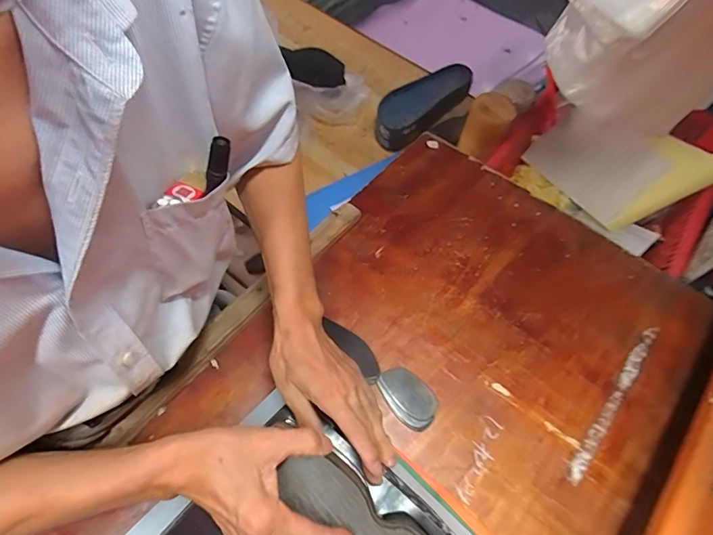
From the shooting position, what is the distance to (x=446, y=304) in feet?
1.961

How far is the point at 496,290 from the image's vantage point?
0.610 meters

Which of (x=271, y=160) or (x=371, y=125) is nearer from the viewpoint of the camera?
(x=271, y=160)

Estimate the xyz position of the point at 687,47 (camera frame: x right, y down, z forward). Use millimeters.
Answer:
(463, -308, 634)

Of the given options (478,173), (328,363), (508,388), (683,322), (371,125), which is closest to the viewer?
(328,363)

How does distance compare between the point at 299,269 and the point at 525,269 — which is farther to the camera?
the point at 525,269

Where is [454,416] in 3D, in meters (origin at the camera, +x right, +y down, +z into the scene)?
(0.115, 0.173, 0.528)

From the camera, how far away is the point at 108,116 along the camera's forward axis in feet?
0.700

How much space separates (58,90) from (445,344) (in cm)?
47.3

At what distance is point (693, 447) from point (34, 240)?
541 mm

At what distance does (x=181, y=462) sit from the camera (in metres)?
0.354

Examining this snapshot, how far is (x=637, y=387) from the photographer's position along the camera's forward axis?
1.831 feet

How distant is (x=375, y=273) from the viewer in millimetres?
616

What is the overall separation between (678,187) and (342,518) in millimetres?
843

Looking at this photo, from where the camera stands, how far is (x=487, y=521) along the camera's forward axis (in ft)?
1.577

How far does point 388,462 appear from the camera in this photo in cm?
44.6

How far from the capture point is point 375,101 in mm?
1081

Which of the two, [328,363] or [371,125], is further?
[371,125]

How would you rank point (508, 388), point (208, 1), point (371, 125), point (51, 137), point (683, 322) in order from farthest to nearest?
point (371, 125)
point (683, 322)
point (508, 388)
point (208, 1)
point (51, 137)

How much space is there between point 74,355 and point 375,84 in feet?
3.205

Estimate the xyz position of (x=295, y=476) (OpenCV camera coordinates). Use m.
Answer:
(-0.053, 0.184, 0.399)

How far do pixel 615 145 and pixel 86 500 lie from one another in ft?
3.197

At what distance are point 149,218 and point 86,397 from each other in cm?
16.1
